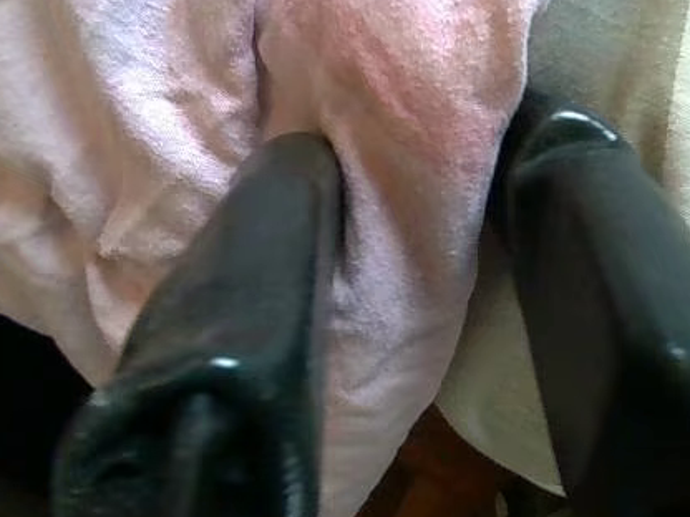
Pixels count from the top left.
* **depth reading for the pink blanket at pixel (400, 48):** 7.6 cm.
* **farther item, the spot at (57, 304) vs the spot at (388, 343):** The spot at (57, 304).
* **depth at the spot at (120, 284):** 13.0 cm.
* **the spot at (503, 110) distance to camera:** 7.4 cm.
* **camera depth of the spot at (415, 207):** 8.3 cm.
* **the spot at (453, 270) depth from viewpoint:** 8.8 cm.
